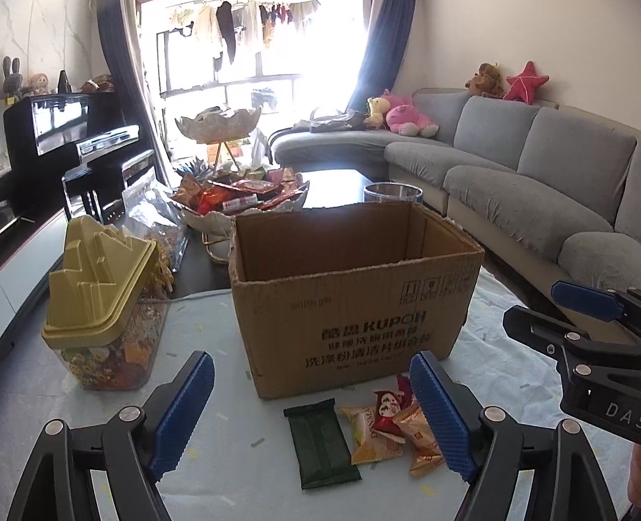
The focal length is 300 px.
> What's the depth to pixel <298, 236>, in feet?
1.2 feet
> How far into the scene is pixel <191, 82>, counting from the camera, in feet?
10.5 feet
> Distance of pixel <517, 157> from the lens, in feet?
4.6 feet
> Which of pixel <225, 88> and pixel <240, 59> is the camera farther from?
Pixel <225, 88>
